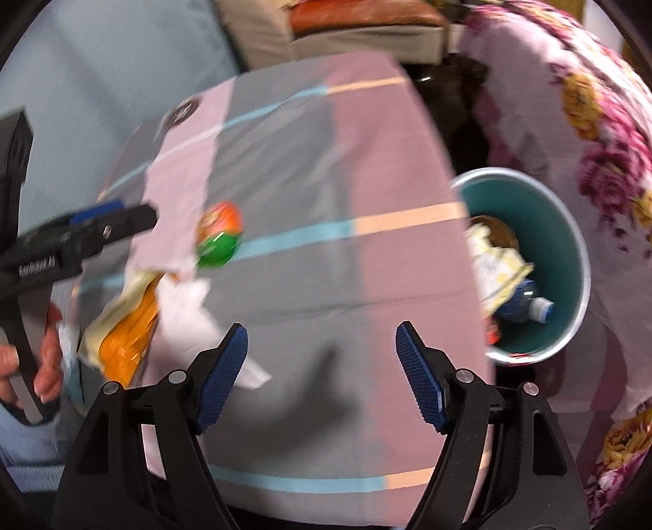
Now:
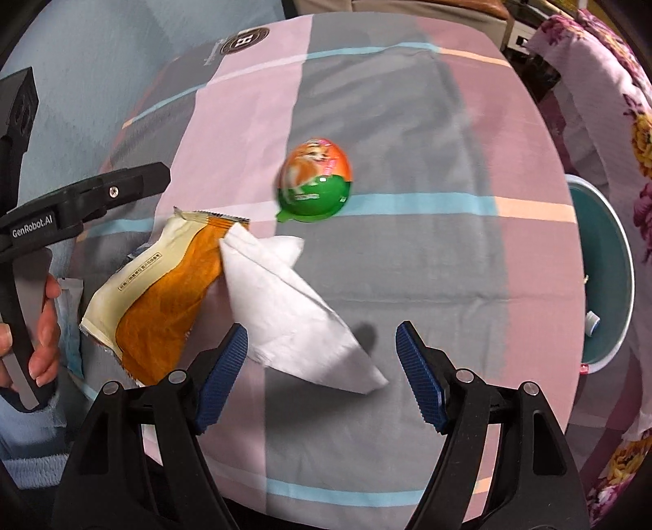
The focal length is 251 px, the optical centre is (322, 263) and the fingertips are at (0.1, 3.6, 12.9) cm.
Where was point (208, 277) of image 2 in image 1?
[153, 316]
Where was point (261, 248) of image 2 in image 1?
[183, 293]
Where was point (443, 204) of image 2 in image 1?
[304, 237]
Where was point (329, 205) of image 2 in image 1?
[223, 255]
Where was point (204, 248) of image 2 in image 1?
[152, 294]
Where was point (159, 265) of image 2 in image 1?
[125, 308]
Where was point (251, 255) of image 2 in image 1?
[177, 298]
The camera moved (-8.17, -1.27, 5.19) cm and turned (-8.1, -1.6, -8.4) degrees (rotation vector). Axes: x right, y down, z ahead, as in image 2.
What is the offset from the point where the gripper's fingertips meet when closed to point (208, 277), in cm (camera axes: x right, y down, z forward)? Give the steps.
In image 1: (153, 316)
Lens distortion: too large to triangulate
Depth by eye ≈ 14.8 cm
Right of the camera ≈ -7.3 cm
Down from the camera ≈ 0.9 cm
From the fingertips = (right, down, depth) - fingertips = (-7.3, 0.9, 14.8) - (0.1, 3.6, 12.9) = (-7.4, -2.7, 1.9) cm
Would the fingertips close on that exact spot? no
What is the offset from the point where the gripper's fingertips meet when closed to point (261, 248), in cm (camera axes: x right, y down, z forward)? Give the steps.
In image 1: (183, 293)
Lens distortion: too large to triangulate
Depth by eye ≈ 13.6 cm
Right of the camera = (x - centre x) · depth / focal length = (261 - 322) · 13.6 / 251 = -3.3 cm
Down from the camera = (y - centre y) · depth / focal length = (248 - 263) · 13.6 / 251 = -0.8 cm
From the fingertips = (right, down, depth) - fingertips = (-3.3, -0.8, 13.6) - (0.1, 3.6, 12.9) = (-3.4, -4.4, 0.7) cm
Would the fingertips close on that exact spot? no
